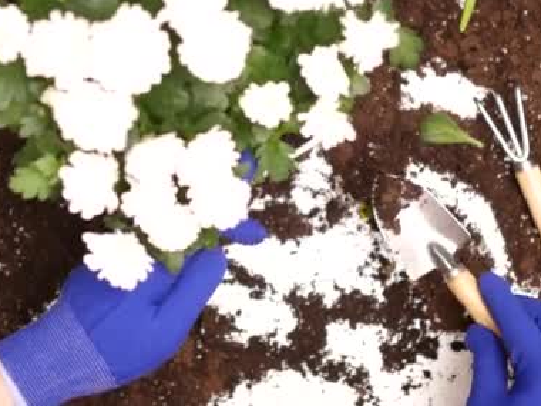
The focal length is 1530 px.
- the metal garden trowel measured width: 0.06 metres
